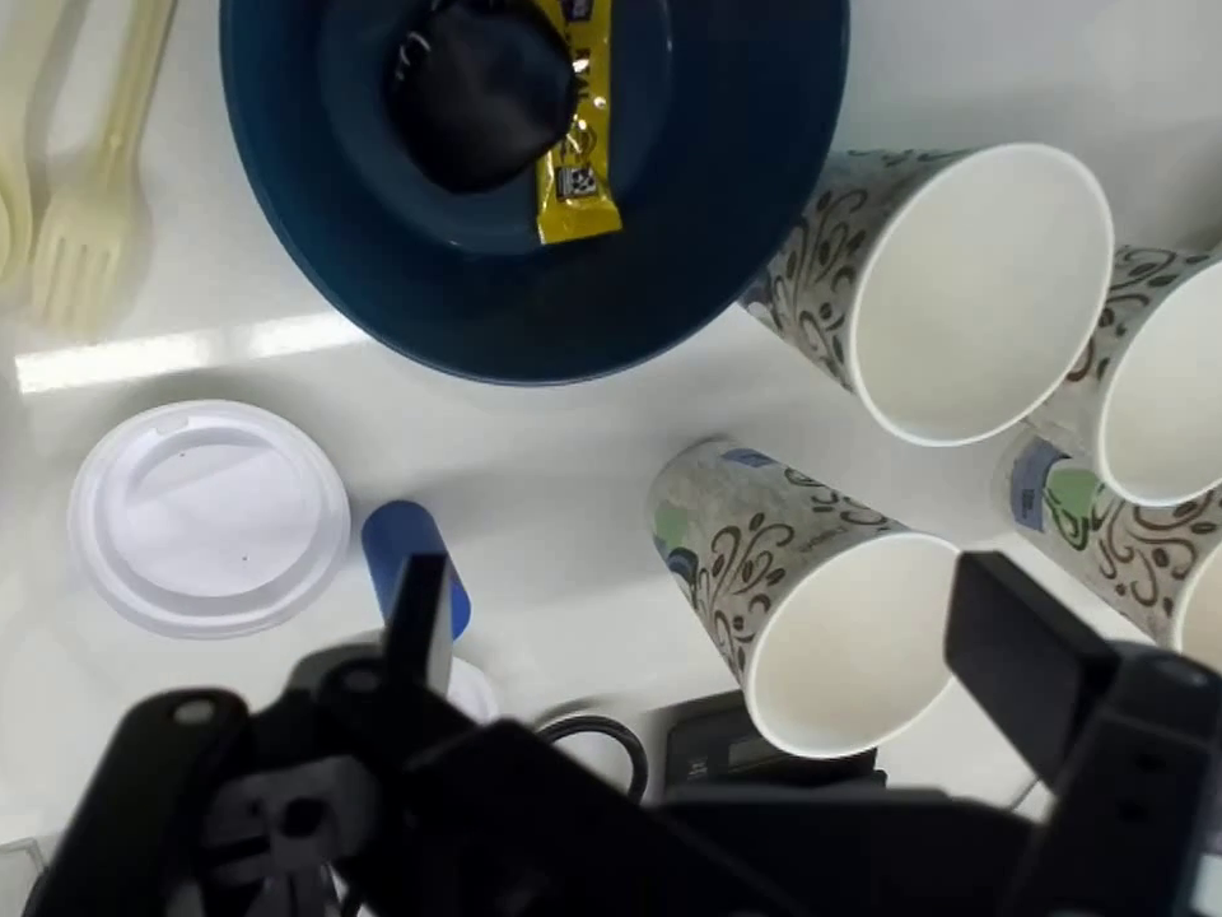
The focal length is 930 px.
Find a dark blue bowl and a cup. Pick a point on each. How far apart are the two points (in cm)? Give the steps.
Dark blue bowl: at (504, 310), depth: about 31.0 cm
Cup: at (815, 583), depth: about 30.8 cm
Gap across the image: about 13.7 cm
Depth gap = 31.0 - 30.8 = 0.2 cm
Total distance = sqrt(gap across the image^2 + depth gap^2) = sqrt(13.7^2 + 0.2^2) = 13.7 cm
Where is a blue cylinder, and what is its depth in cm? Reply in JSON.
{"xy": [397, 533], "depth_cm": 33.6}
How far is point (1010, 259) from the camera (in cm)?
28.1
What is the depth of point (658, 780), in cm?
45.8
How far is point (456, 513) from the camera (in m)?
0.370
